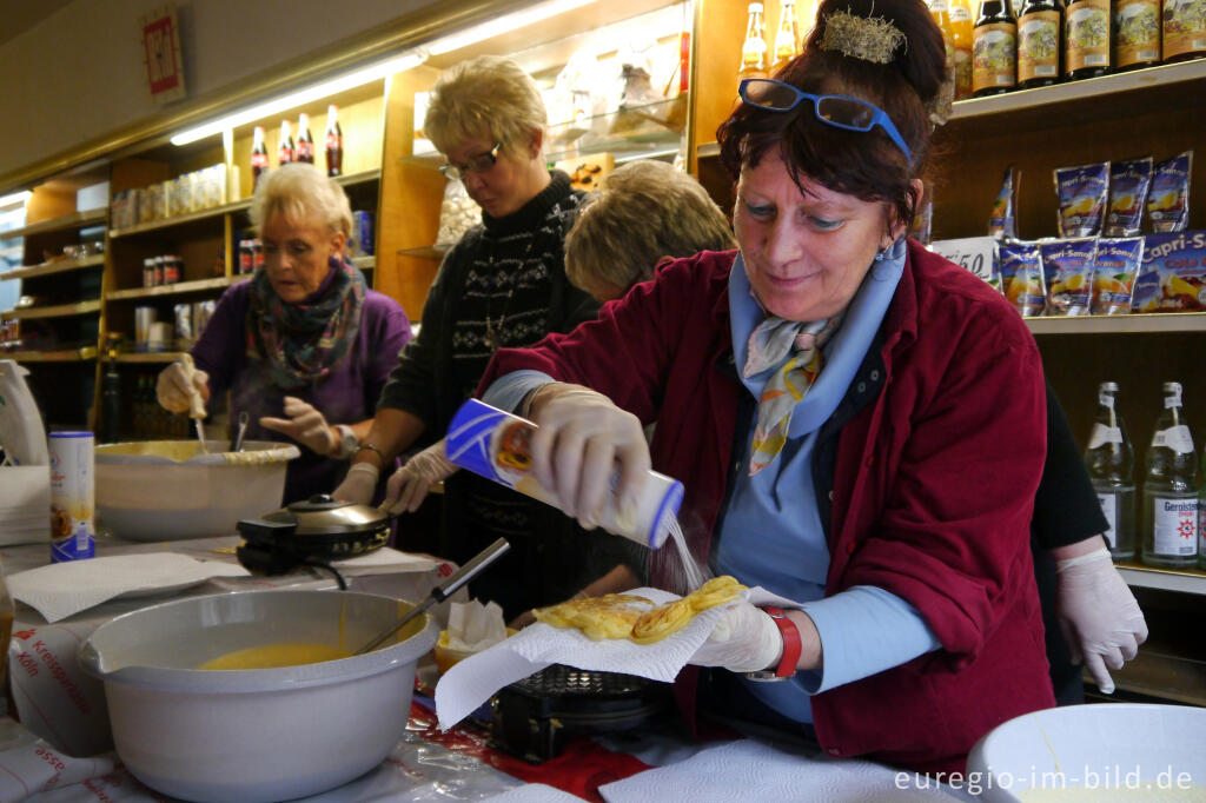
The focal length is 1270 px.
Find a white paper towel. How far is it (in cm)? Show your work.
Position in the image: (769, 780)
Opposite edges: (603, 787), (958, 797)
Size in the image = √((958 − 603)² + (797 − 787)²) = 355 px
Physical size ≈ 29.6 cm
Distance from the camera = focal length × physical size / size in the image = 1270 × 29.6 / 355 = 105.9 cm
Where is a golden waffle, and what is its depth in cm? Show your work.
Position in the image: (638, 611)
Opposite edges: (539, 621), (744, 590)
Size in the image = √((744 − 539)² + (621 − 590)²) = 207 px
Physical size ≈ 16.9 cm
Distance from the camera = focal length × physical size / size in the image = 1270 × 16.9 / 207 = 103.7 cm
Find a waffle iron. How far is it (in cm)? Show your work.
Position in the image: (570, 709)
Opposite edges: (491, 723), (669, 690)
Size in the image = √((669 − 491)² + (723 − 690)²) = 181 px
Physical size ≈ 16.0 cm
Distance from the camera = focal length × physical size / size in the image = 1270 × 16.0 / 181 = 112.3 cm
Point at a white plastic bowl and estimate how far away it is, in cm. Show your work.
Position in the image: (186, 486)
Opposite edges: (97, 496), (283, 479)
Size in the image = √((283 − 97)² + (496 − 479)²) = 187 px
Physical size ≈ 25.4 cm
Distance from the camera = focal length × physical size / size in the image = 1270 × 25.4 / 187 = 172.5 cm
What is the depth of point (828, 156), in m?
1.17
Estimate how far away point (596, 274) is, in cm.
171.2
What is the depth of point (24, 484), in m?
1.72
